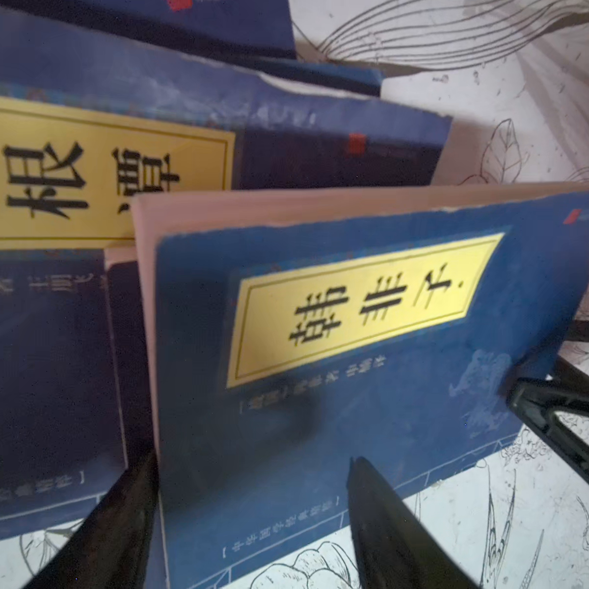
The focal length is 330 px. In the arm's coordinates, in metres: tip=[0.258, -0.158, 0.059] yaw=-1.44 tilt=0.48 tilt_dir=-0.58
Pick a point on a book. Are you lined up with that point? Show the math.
Book: pixel (347, 313)
Where the gripper would land: (242, 466)
Offset right in the picture ≈ 0.026 m
Offset up in the picture ≈ 0.044 m
Picture right, in the arm's axes = (cos(yaw), sin(yaw)) = (cos(-1.44), sin(-1.44)) = (0.130, -0.991)
Picture up, in the arm's axes = (-sin(yaw), cos(yaw)) = (0.991, 0.130)
Move = offset right * picture right + offset up * picture up = 0.026 * (0.130, -0.991) + 0.044 * (0.991, 0.130) = (0.047, -0.020) m
Target = tip + move = (0.258, -0.158) + (0.047, -0.020) = (0.305, -0.178) m
Distance to move = sqrt(0.047^2 + (-0.020)^2) = 0.051 m
Lined up (within 0.02 m)? 0.051 >= 0.02, so no
